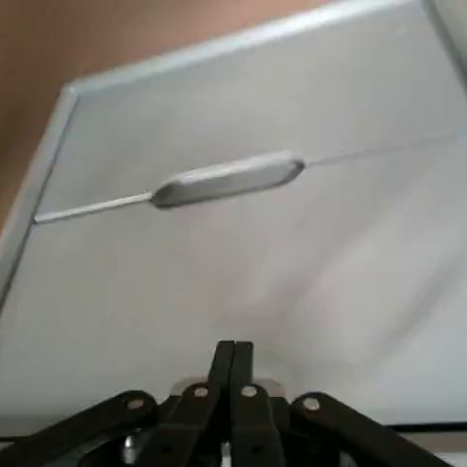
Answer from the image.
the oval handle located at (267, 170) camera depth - 24.4 cm
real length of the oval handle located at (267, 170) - 10.5 cm
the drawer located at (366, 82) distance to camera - 25.4 cm
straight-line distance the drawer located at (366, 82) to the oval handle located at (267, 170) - 9.2 cm
